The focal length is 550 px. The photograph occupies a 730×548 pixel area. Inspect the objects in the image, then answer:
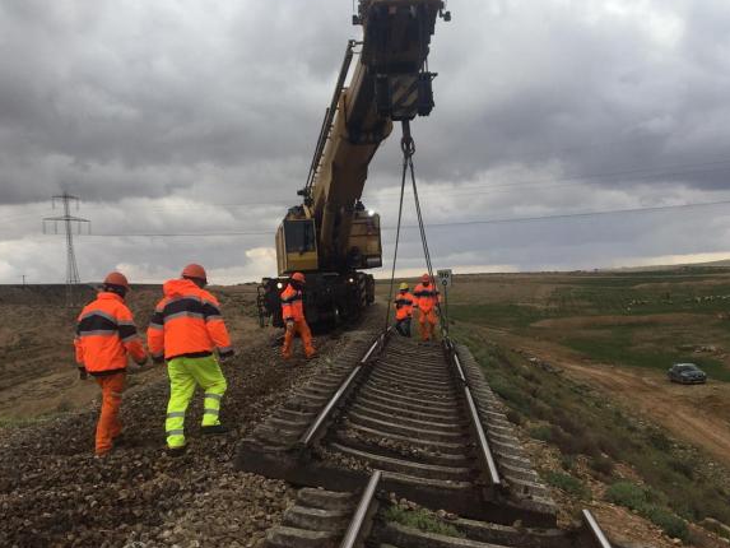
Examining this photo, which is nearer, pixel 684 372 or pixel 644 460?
pixel 644 460

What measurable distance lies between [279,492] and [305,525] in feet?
2.79

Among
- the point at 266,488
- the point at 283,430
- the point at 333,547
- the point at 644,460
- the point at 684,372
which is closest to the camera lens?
the point at 333,547

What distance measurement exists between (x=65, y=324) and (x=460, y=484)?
31458 mm

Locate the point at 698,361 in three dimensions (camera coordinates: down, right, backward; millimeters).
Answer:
(4704, 17979, -30068)

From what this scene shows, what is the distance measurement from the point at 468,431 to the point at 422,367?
167 inches

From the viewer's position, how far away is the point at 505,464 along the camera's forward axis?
5160 mm

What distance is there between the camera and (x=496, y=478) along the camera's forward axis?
171 inches

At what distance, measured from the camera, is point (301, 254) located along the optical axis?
1465 cm

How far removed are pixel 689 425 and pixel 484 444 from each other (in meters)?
16.8

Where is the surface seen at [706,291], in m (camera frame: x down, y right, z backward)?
(2.06, 40.78, -66.63)

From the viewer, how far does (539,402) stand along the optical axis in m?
11.7

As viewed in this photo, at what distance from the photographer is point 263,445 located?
4902 millimetres

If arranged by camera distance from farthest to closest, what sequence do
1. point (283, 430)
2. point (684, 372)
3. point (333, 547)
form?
point (684, 372) → point (283, 430) → point (333, 547)

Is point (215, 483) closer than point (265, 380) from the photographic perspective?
Yes

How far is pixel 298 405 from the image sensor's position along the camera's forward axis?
637 centimetres

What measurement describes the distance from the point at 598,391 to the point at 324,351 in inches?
571

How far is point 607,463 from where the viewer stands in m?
8.20

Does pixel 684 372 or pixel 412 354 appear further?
pixel 684 372

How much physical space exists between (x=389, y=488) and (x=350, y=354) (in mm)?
6138

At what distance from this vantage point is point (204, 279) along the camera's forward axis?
6444 mm

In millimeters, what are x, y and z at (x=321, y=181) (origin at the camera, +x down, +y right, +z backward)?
(-2244, -1057, -13316)

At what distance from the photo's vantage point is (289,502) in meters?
4.18
